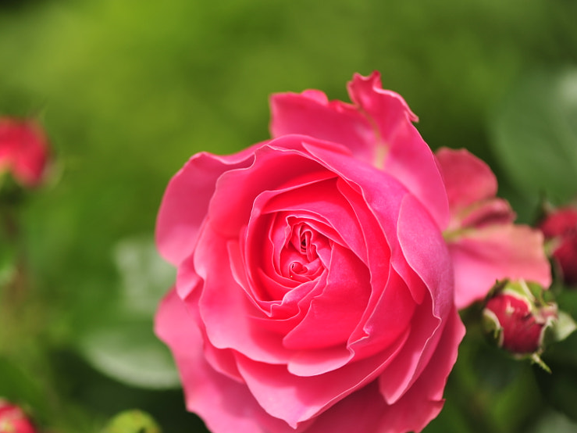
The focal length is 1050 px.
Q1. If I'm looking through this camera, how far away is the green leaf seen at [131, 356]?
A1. 28.9 centimetres

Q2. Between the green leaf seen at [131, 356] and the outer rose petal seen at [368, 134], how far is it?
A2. 9.8 centimetres

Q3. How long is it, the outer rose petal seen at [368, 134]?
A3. 4.2 centimetres

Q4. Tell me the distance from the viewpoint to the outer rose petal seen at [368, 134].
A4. 22.8 centimetres

